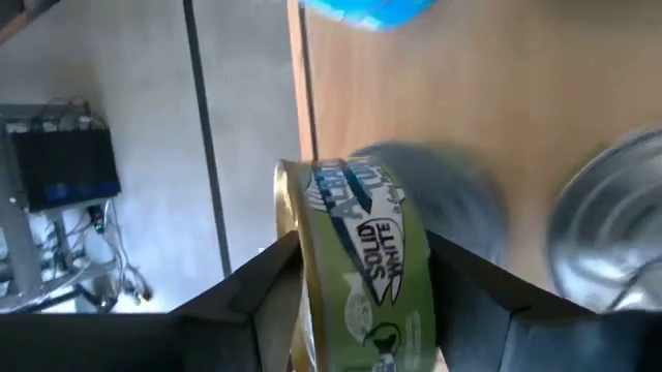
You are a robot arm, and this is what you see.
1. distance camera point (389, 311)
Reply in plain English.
Along the camera's viewing axis, point (389, 311) is 8.3 centimeters out.
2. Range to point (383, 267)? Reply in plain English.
Along the camera's viewing axis, point (383, 267) is 8.5 centimeters out.
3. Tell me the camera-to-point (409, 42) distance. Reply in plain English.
The camera is separated from point (409, 42) by 15.8 centimeters.
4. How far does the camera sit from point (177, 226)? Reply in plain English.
Point (177, 226) has a depth from the camera of 200.5 centimeters.
